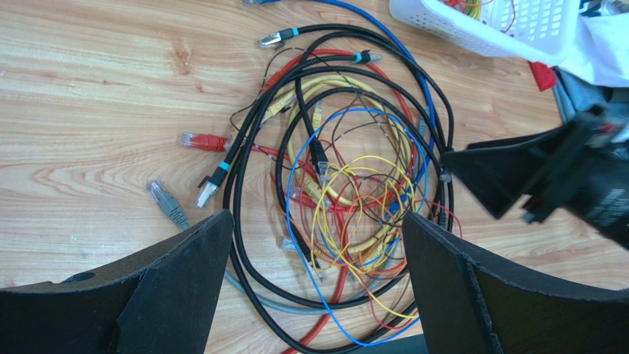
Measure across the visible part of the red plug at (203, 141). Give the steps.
True size ≈ 3.6 cm
Edge pixels: (182, 138), (224, 144)
Size in the image = √((224 − 182)² + (144 − 138)²) = 42 px
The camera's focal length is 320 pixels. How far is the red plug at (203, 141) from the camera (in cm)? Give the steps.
Depth = focal length × true size ÷ size in the image = 320 × 3.6 ÷ 42 = 27.4 cm
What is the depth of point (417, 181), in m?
0.387
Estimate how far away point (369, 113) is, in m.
0.381
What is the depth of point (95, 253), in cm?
24.6
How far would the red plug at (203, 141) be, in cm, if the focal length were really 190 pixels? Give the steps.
Depth = focal length × true size ÷ size in the image = 190 × 3.6 ÷ 42 = 16.3 cm
